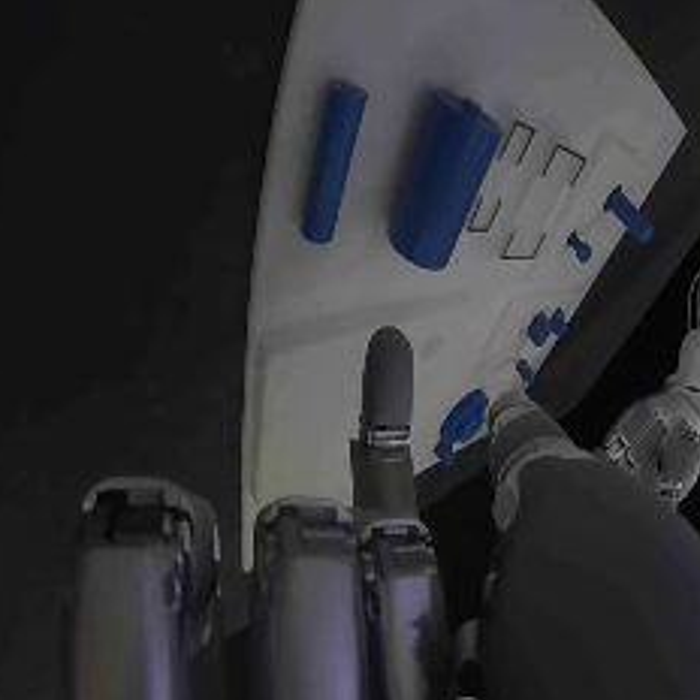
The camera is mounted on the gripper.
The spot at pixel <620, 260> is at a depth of 39.1 cm.
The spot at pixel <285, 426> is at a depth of 22.4 cm.
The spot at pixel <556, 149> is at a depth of 19.9 cm.
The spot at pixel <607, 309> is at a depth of 47.7 cm.
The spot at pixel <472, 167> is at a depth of 15.9 cm.
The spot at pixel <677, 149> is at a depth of 30.6 cm.
